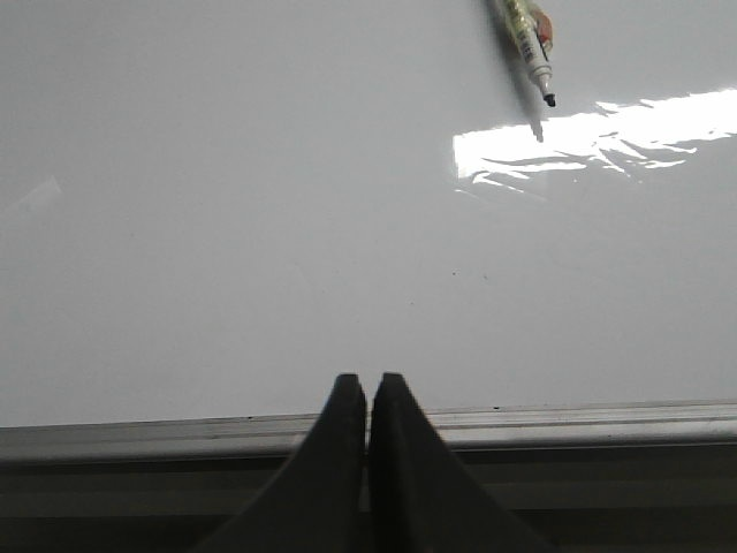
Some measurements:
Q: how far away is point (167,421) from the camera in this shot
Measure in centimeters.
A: 32.7 centimeters
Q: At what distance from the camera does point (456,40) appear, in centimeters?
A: 40.3 centimeters
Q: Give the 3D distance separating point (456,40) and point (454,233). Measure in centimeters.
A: 14.7 centimeters
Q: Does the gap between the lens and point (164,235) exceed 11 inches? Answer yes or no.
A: yes
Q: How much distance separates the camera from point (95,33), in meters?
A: 0.438 meters
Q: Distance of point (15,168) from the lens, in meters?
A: 0.400 meters
